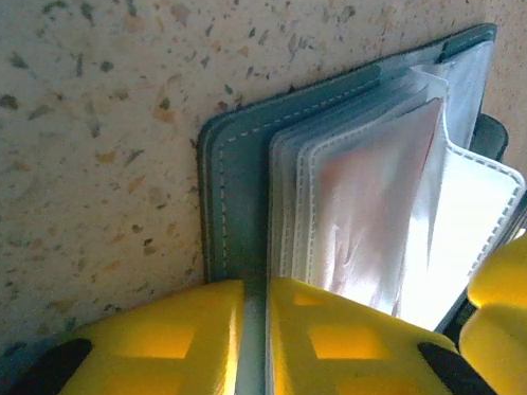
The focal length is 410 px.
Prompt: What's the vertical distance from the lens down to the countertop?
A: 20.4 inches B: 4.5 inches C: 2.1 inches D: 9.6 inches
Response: C: 2.1 inches

